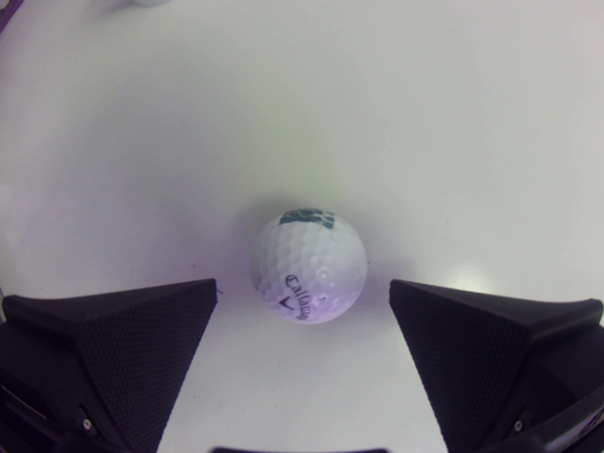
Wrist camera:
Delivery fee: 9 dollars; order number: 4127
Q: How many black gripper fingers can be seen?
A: Two fingers
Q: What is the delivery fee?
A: The delivery fee is 9 dollars.
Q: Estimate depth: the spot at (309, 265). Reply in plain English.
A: 89 mm from the camera.
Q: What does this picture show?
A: A Callaway golf ball sits on a plain white surface between the two black fingers of a gripper.
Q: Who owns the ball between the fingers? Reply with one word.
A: Unknown
